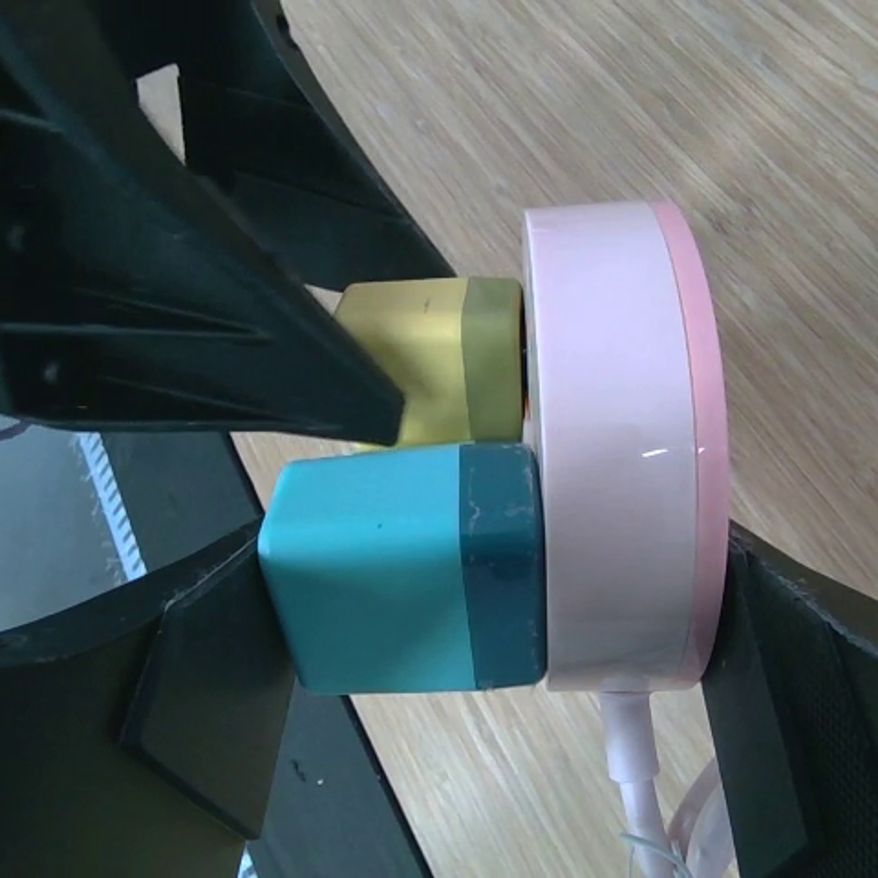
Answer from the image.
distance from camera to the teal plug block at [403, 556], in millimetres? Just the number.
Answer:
109
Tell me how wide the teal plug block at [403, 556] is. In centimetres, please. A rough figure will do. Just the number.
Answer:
4
